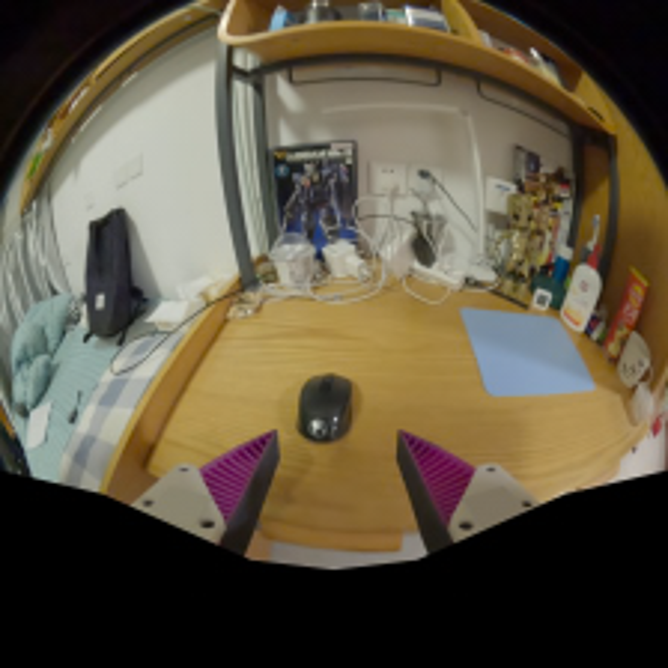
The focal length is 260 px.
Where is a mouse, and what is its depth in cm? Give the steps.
Position in the image: (326, 407)
Opposite edges: (299, 407), (350, 407)
Apparent span = 350 - 299 = 51 px
Real span ≈ 5.7 cm
Depth = focal length * real span / apparent span = 260 * 5.7 / 51 = 29.1 cm
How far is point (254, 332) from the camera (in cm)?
44.6
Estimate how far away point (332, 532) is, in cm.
20.1
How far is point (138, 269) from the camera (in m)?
0.816
